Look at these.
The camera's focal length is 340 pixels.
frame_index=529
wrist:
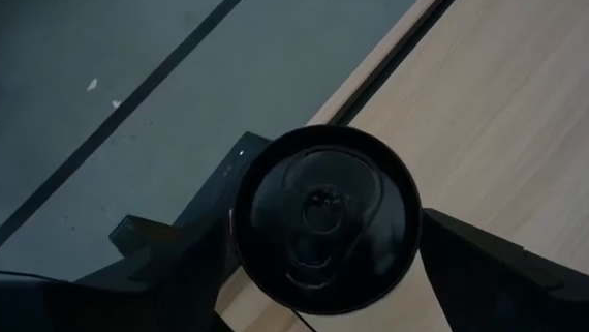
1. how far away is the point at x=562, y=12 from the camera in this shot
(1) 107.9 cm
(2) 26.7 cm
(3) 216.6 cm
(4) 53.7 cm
2
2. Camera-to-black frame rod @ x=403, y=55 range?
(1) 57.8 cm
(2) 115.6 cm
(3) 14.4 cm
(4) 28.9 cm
4
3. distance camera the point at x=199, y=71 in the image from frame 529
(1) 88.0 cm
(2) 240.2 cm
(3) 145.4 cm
3
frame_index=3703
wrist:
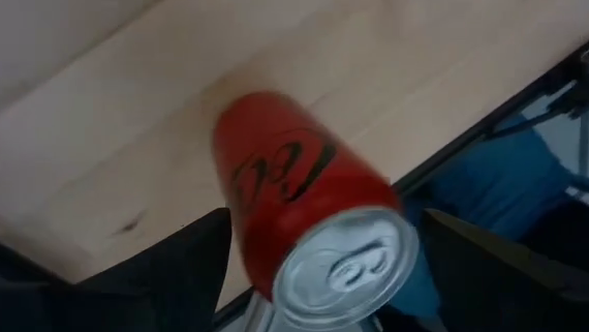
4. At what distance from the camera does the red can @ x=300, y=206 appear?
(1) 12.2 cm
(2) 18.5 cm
1
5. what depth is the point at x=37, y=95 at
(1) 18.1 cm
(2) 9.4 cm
1
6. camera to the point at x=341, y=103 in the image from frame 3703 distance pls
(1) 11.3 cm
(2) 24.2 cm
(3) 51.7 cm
2
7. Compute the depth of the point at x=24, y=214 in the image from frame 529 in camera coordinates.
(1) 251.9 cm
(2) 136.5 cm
2
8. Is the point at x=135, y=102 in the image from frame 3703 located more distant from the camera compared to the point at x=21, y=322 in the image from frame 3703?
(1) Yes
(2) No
1
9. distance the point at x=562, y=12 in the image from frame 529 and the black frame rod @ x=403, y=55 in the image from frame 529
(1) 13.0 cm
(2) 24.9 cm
1
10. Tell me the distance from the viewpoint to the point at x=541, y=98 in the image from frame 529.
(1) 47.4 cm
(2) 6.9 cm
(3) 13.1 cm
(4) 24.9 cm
4
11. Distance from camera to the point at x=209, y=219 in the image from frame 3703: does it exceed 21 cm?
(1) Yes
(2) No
2
